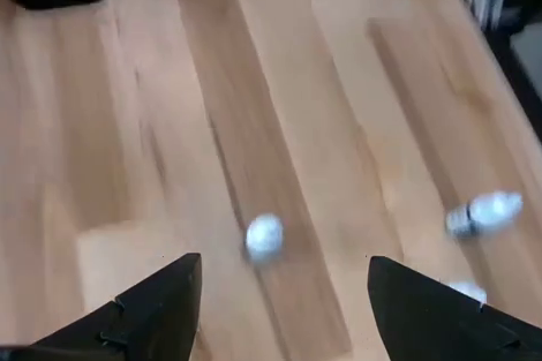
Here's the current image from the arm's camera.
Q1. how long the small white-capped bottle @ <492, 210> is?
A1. The real-world length of the small white-capped bottle @ <492, 210> comes to approximately 43 millimetres.

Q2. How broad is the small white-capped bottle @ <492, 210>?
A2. The small white-capped bottle @ <492, 210> measures 20 millimetres across.

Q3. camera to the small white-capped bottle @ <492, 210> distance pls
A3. From the look of it, the small white-capped bottle @ <492, 210> is 199 millimetres from the camera.

